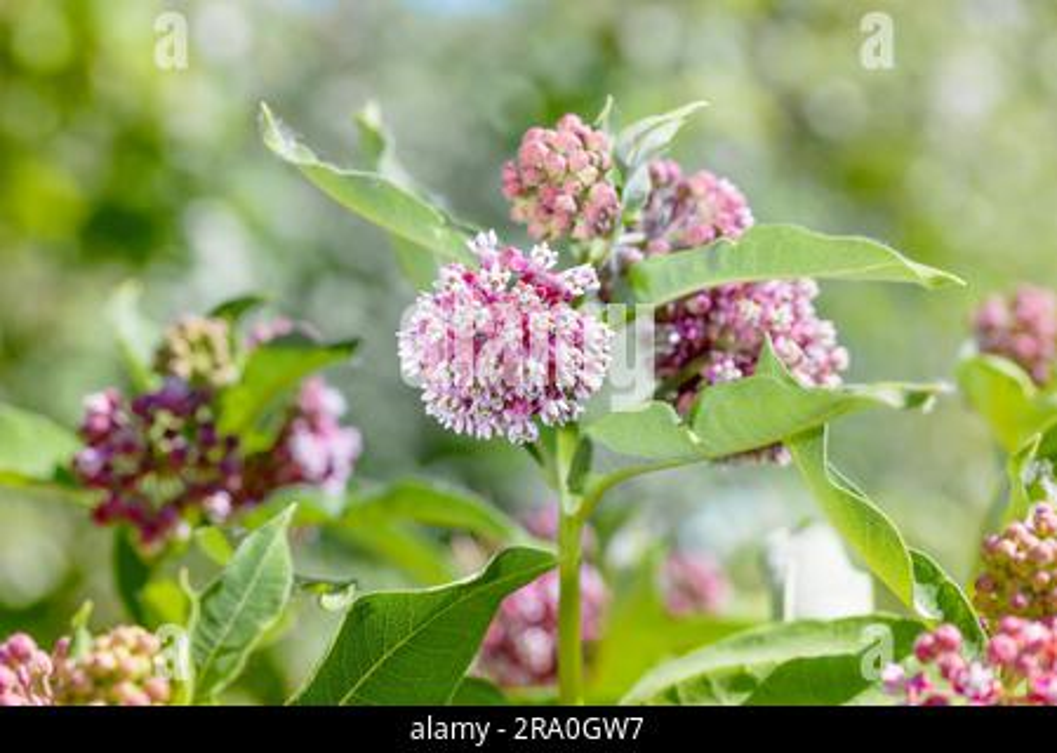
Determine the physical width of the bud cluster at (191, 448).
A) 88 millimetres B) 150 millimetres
A
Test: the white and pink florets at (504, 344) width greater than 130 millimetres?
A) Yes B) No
B
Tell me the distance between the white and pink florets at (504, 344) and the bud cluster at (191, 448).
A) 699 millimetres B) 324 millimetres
B
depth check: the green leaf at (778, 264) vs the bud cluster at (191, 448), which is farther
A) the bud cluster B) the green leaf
A
